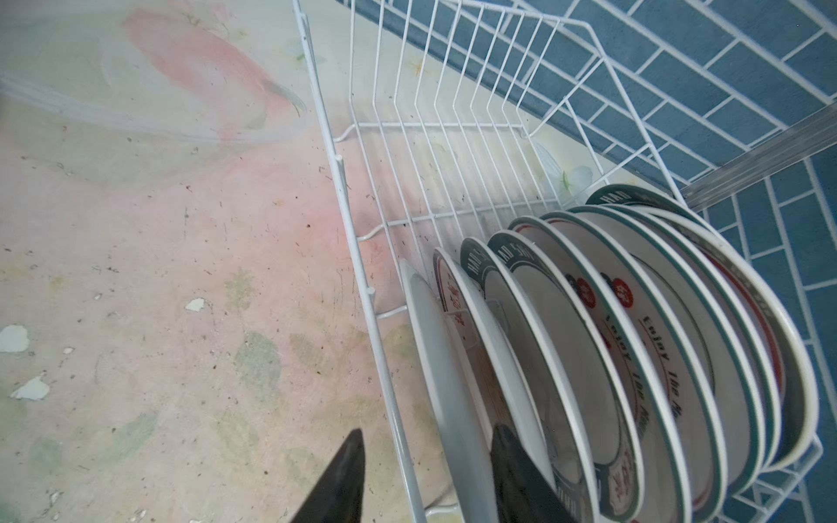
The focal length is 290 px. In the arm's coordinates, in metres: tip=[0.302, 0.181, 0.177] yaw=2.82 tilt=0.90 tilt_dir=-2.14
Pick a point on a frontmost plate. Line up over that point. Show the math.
Frontmost plate: pixel (472, 483)
Where the gripper would land: (361, 420)
Gap right in the image ~ 0.024 m
Gap up in the image ~ -0.015 m
Image right, in the arm's axes = (cos(yaw), sin(yaw)) = (cos(2.82), sin(2.82)) = (-0.949, 0.316)
Image up, in the arm's axes = (-sin(yaw), cos(yaw)) = (-0.316, -0.949)
Move = gap right * image right + gap up * image up = 0.024 * (-0.949, 0.316) + (-0.015) * (-0.316, -0.949) = (-0.018, 0.022) m
Target = tip + move = (0.302, 0.181) + (-0.018, 0.022) = (0.284, 0.203) m
Distance to move = sqrt((-0.018)**2 + 0.022**2) = 0.028 m
Lined up before moving (within 0.02 m)? 0.028 >= 0.02, so no
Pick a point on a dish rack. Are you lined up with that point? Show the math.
Dish rack: pixel (443, 144)
Where the gripper would land: (361, 420)
Gap right in the image ~ 0.078 m
Gap up in the image ~ 0.292 m
Image right, in the arm's axes = (cos(yaw), sin(yaw)) = (cos(2.82), sin(2.82)) = (-0.949, 0.316)
Image up, in the arm's axes = (-sin(yaw), cos(yaw)) = (-0.316, -0.949)
Move = gap right * image right + gap up * image up = 0.078 * (-0.949, 0.316) + 0.292 * (-0.316, -0.949) = (-0.166, -0.252) m
Target = tip + move = (0.302, 0.181) + (-0.166, -0.252) = (0.136, -0.071) m
Distance to move = sqrt((-0.166)**2 + (-0.252)**2) = 0.302 m
Lined up (within 0.02 m)? 0.302 >= 0.02, so no
